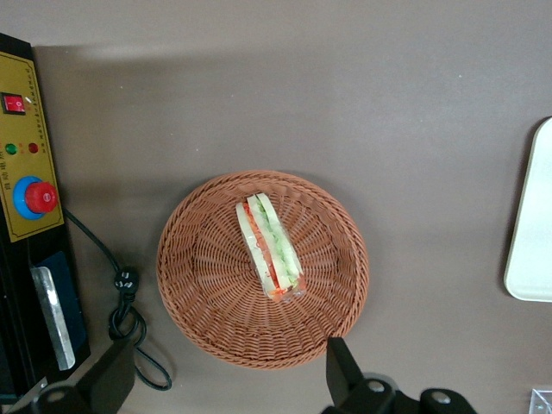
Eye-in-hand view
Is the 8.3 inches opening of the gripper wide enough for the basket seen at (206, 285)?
no
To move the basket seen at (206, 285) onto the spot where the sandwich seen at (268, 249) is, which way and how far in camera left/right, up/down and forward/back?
right: 3.8 inches, up: 2.6 inches, back: 4.0 inches
